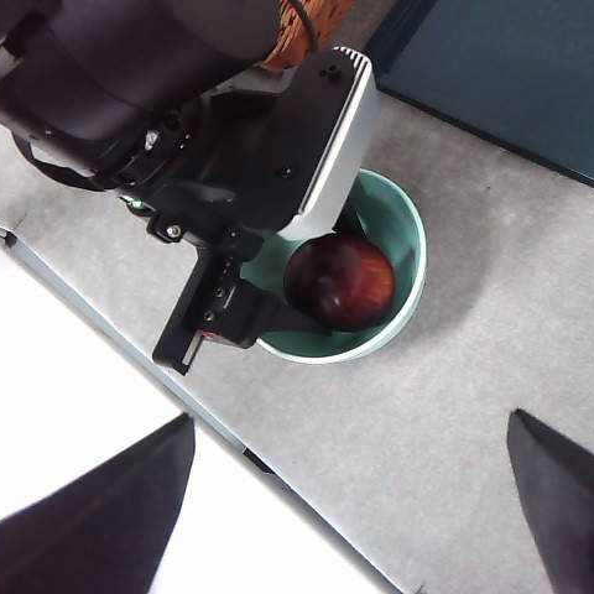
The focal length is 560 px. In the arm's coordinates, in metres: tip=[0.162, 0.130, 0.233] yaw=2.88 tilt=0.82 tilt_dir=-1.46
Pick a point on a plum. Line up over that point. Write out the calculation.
Plum: pixel (343, 281)
Going straight down, the gripper lands at: (489, 482)
Error right in the picture ≈ -0.064 m
Error up in the picture ≈ 0.103 m
Picture right, in the arm's axes = (cos(yaw), sin(yaw)) = (cos(2.88), sin(2.88)) = (-0.966, 0.259)
Picture up, in the arm's axes = (-sin(yaw), cos(yaw)) = (-0.259, -0.966)
Move = error right × picture right + error up × picture up = -0.064 × (-0.966, 0.259) + 0.103 × (-0.259, -0.966) = (0.035, -0.116) m
Target = tip + move = (0.162, 0.130) + (0.035, -0.116) = (0.197, 0.014) m
Length of the move = √(0.035² + (-0.116)²) = 0.121 m
Lined up before the move (within 0.02 m)? 0.121 ≥ 0.02, so no
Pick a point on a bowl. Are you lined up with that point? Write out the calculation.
Bowl: pixel (405, 234)
Going straight down, the gripper lands at: (489, 482)
Error right in the picture ≈ -0.033 m
Error up in the picture ≈ 0.139 m
Picture right, in the arm's axes = (cos(yaw), sin(yaw)) = (cos(2.88), sin(2.88)) = (-0.966, 0.259)
Picture up, in the arm's axes = (-sin(yaw), cos(yaw)) = (-0.259, -0.966)
Move = error right × picture right + error up × picture up = -0.033 × (-0.966, 0.259) + 0.139 × (-0.259, -0.966) = (-0.004, -0.143) m
Target = tip + move = (0.162, 0.130) + (-0.004, -0.143) = (0.158, -0.013) m
Length of the move = √((-0.004)² + (-0.143)²) = 0.143 m
Lined up (within 0.02 m)? 0.143 ≥ 0.02, so no
